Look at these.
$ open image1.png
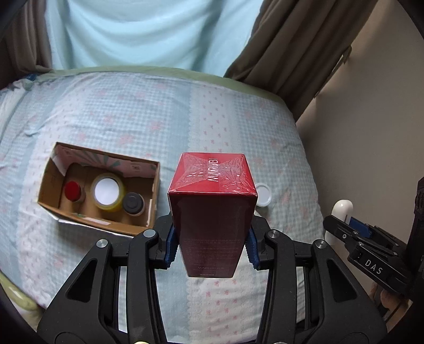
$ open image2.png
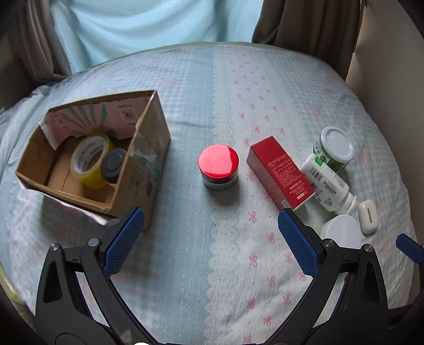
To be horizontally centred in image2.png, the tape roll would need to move right.
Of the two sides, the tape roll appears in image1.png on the left.
